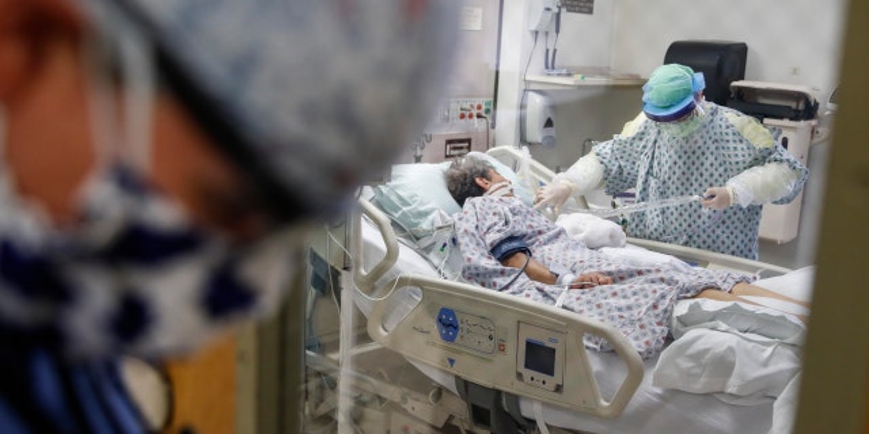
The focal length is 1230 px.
The true width of the blue and white scrub cap at pixel (671, 92) is 0.22 m.
Between the bed side rail at pixel (492, 335) and the pillow at pixel (431, 191), the greater distance from the camera belongs to the pillow.
The estimated width of the clear plastic tubing at pixel (640, 206) is 0.03 m.
In camera coordinates, the blue and white scrub cap at pixel (671, 92) has a depth of 3.87 m.
